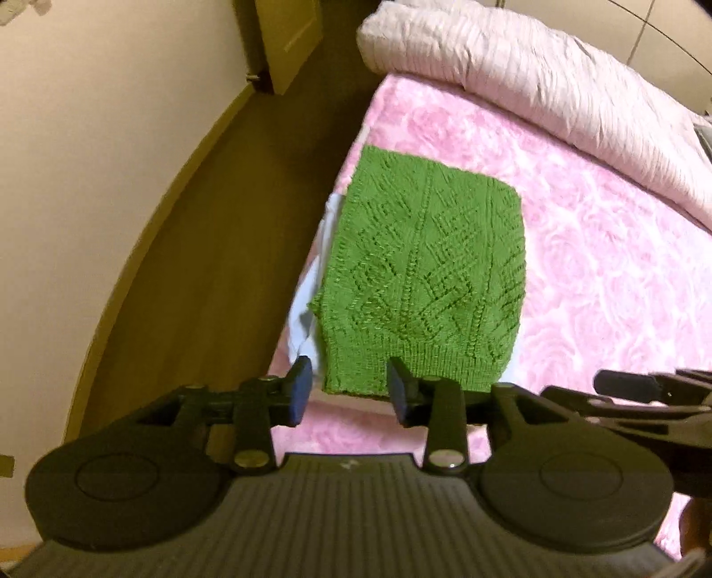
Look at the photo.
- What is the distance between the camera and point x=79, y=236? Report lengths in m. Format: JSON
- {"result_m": 0.819}
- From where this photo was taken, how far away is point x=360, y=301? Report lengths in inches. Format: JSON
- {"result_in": 11.7}
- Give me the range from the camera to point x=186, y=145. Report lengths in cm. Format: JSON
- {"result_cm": 122.6}
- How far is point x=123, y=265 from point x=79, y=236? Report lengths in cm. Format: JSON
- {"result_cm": 25.4}
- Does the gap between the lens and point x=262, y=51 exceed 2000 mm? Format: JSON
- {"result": false}
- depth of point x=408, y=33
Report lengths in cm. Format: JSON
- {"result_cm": 57.8}
